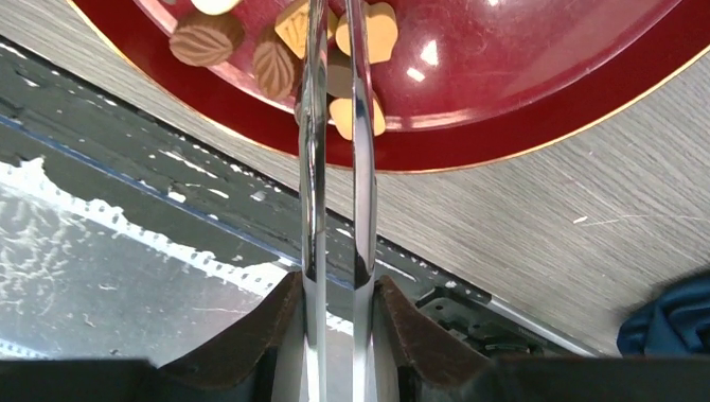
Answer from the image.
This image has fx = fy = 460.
Query: Is point [169, 33] nearer the camera than point [586, 245] is?
Result: yes
Query: Need to know how much deeper point [697, 302] is than point [159, 38]. (in inches)
Result: by 3.2 in
Query: How far is point [103, 333] from where the picture was taken? (in inches)
Result: I'd estimate 19.8 in.
Query: What's the camera depth reading for point [56, 94]? (in inches)
Result: Estimated at 10.9 in.
